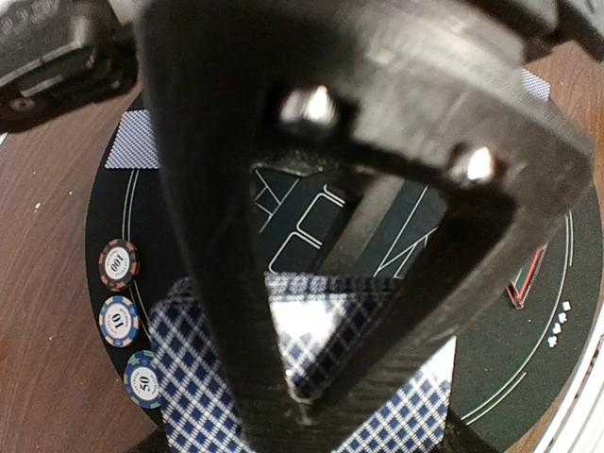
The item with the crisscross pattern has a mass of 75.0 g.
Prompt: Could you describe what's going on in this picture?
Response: A dark robotic gripper fills much of the view above a round mat decorated with poker chips and other casino-style designs. Near the gripper's tip is something with a blue and white crisscross pattern. The mat rests on a brown wood-grain surface.

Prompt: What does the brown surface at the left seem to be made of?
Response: It looks like wood, or something with a wood-grain finish.

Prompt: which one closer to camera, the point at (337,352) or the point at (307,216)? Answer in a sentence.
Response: Pretty sure it's the point at (337,352).

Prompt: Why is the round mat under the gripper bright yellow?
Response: The round mat is actually mostly black, not yellow.

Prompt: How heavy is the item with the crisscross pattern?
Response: 75.0 g

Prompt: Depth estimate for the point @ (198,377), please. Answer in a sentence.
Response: That's 5.6 cm.

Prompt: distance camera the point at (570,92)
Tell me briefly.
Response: 25.3 cm from the camera.

